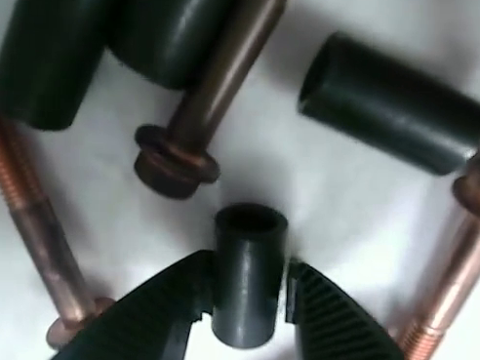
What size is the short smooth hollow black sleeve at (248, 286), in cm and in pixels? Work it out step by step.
Real span ≈ 4.2 cm
Edge pixels: (247, 349), (251, 203)
Apparent span = sqrt((251 - 247)^2 + (349 - 203)^2) = 146 px
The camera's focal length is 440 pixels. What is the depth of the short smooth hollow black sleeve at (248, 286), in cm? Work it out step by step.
Depth = focal length * real span / apparent span = 440 * 4.2 / 146 = 12.7 cm
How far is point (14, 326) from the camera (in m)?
0.149
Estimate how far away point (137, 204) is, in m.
0.131
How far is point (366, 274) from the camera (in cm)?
13.9
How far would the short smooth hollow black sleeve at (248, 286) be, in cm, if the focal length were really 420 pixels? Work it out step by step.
Depth = focal length * real span / apparent span = 420 * 4.2 / 146 = 12.1 cm
